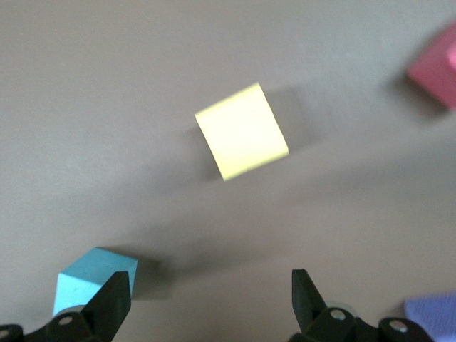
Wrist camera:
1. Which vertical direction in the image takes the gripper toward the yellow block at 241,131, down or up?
up
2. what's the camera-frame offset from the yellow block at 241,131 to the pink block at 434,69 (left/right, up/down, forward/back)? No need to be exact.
160 millimeters to the right, 51 millimeters up and 4 millimeters back
